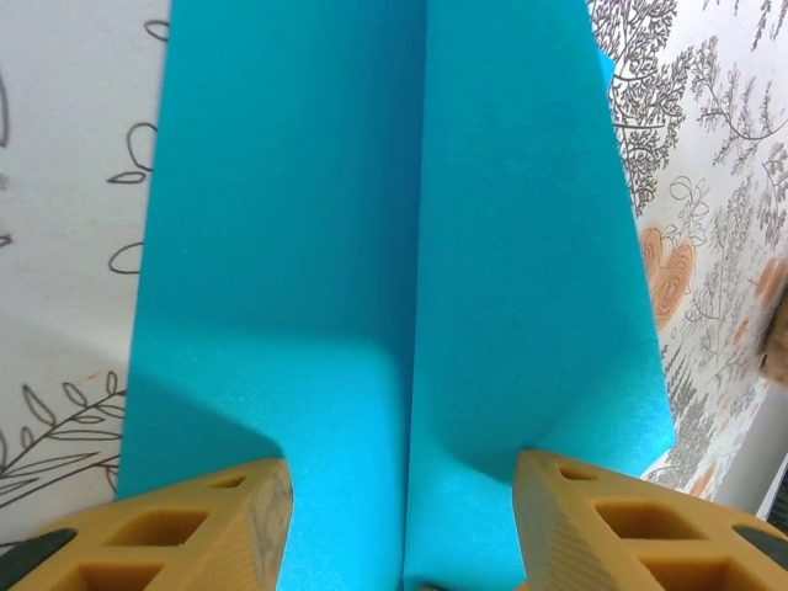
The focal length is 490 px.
In end-effector coordinates, the vertical delta from the gripper's pointing axis to the cyan-blue paper sheet seen at (291, 337) is 30 mm up.
The distance between the camera and the cyan-blue paper sheet seen at (291, 337) comes out to 82 mm.
Seen from the wrist camera, the cyan-blue paper sheet seen at (291, 337) is offset from the fingertips by 18 mm left.
